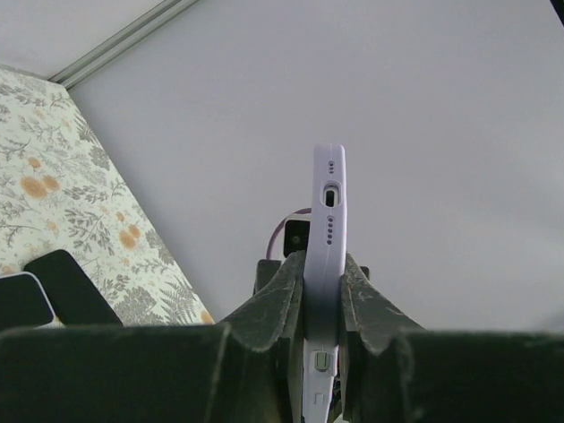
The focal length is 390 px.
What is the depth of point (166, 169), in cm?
85.0
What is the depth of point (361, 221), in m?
0.84
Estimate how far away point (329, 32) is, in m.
0.79
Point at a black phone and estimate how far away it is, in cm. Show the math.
Pixel: (80, 304)
Edges: (53, 309), (92, 281)
Apparent size = sqrt((92 - 53)^2 + (309 - 281)^2) = 48 px
True size ≈ 6.8 cm
Distance = focal length * true size / apparent size = 390 * 6.8 / 48 = 55.2 cm
